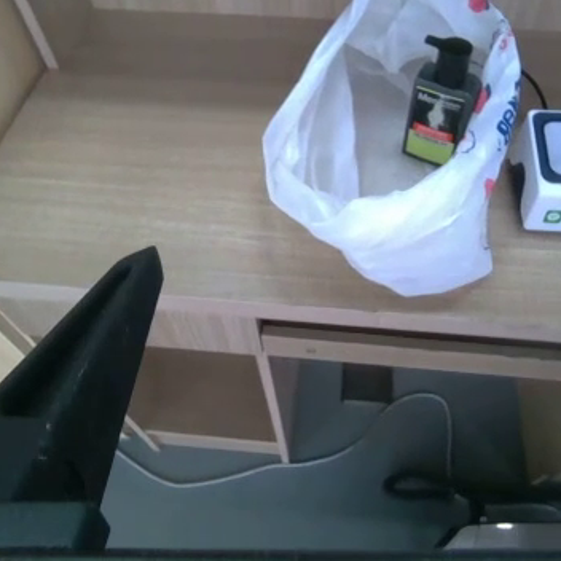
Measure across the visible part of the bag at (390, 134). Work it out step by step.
Actual size ≈ 21.8 cm
Opposite edges: (274, 116), (503, 153)
Size in pixels = √((503 − 274)² + (153 − 116)²) = 232 px
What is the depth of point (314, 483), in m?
1.07
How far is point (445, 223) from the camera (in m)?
0.43
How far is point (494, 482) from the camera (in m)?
1.07
